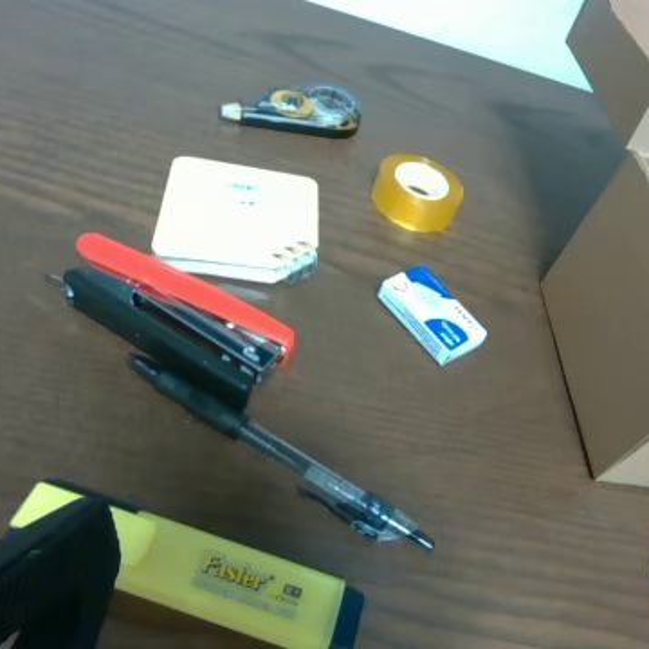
Before grasping the yellow highlighter, what lateral and vertical alignment move is needed? (in cm) Roughly is fine. Return JSON. Use signs: + is right and down. Answer: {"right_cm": -6, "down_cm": 8}
Figure out whether the tape roll located at 419,191 lies left or right of the hand. Return JSON. Answer: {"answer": "right"}
For this frame, decide whether the end effector is aligned with the pen located at 354,503 to within 3.9 centimetres. Return JSON. Answer: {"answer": false}
Tool tip moves 10 centimetres along its heading. Still short of the yellow highlighter afterwards? Return JSON. Answer: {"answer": false}
